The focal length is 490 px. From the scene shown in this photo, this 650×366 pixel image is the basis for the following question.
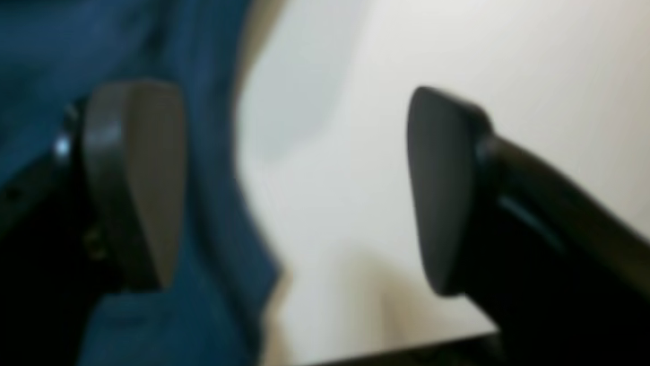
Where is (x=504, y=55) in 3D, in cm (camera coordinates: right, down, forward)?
(9.0, -6.5, 25.2)

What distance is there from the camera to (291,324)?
20.9 cm

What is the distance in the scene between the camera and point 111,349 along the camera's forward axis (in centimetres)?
17.7

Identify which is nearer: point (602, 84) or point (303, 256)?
point (303, 256)

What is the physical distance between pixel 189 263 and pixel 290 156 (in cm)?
6.0

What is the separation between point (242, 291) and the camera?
0.194m

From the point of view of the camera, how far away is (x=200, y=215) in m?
0.186

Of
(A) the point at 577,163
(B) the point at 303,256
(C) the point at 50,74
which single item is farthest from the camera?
(A) the point at 577,163

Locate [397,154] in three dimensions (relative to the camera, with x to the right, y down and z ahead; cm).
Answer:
(3.3, -1.3, 22.8)

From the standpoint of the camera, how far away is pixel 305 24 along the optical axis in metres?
0.208

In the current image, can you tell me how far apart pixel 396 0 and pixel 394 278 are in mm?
128

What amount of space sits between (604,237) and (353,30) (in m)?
0.168

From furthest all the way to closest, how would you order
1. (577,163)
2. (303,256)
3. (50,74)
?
(577,163), (303,256), (50,74)

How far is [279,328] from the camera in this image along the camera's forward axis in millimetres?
206

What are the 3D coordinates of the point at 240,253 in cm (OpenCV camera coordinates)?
(-3.4, 2.8, 19.5)

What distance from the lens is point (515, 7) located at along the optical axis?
0.836 feet

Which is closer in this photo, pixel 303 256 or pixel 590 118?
pixel 303 256

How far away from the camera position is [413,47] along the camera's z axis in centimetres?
23.0

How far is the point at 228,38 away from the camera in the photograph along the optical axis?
190mm

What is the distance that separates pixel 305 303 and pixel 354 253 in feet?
0.100

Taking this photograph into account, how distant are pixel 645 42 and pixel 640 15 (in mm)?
16

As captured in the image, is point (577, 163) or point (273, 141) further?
point (577, 163)

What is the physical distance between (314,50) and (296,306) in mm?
109
